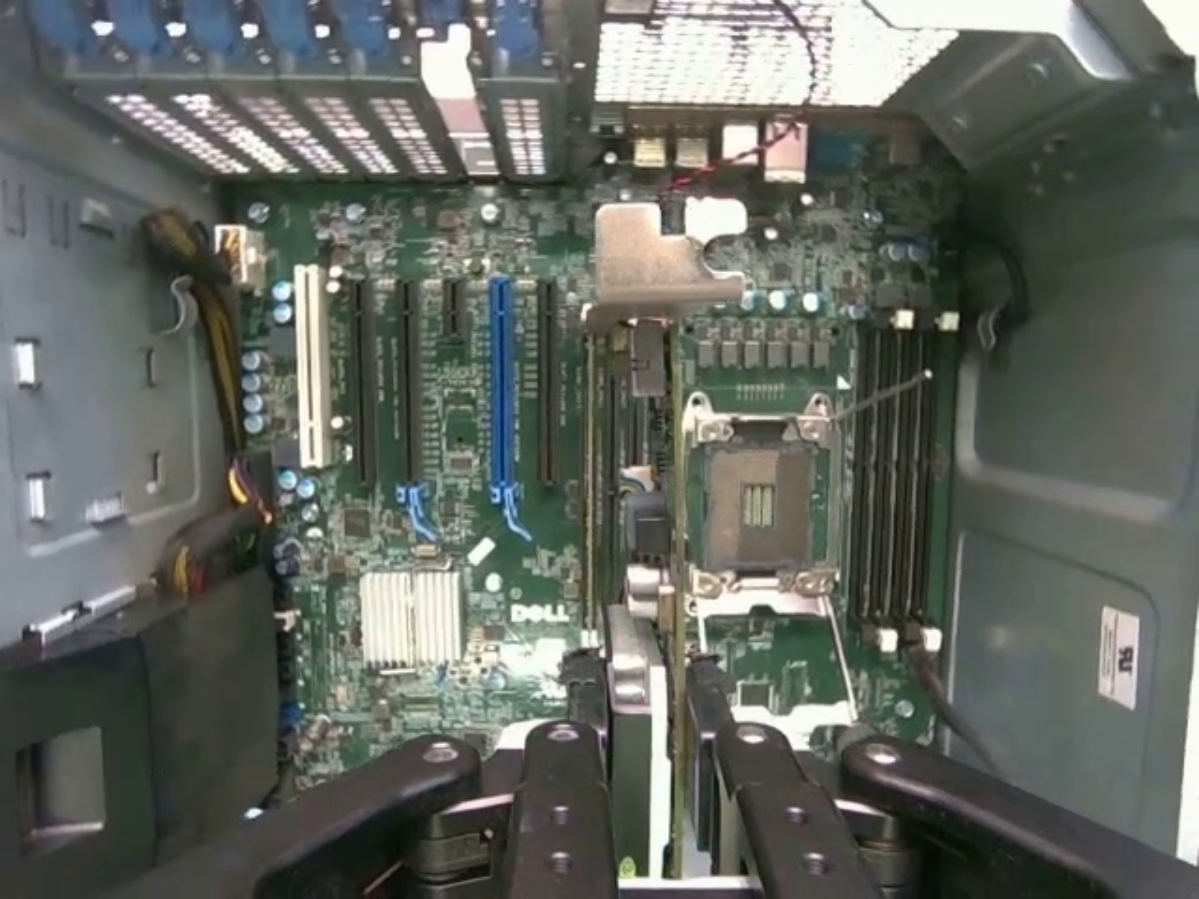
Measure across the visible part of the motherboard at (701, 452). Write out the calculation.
Actual size ~ 30.5 cm
Opposite edges: (276, 482), (951, 435)
Apparent size = sqrt((951 - 276)**2 + (482 - 435)**2) = 677 px
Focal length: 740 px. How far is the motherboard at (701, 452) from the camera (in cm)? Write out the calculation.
Depth = focal length * actual size / apparent size = 740 * 30.5 / 677 = 33.3 cm
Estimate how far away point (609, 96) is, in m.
0.279
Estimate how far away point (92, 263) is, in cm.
23.4
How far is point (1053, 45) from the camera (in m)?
0.199
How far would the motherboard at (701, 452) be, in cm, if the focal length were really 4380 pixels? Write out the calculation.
Depth = focal length * actual size / apparent size = 4380 * 30.5 / 677 = 197.3 cm
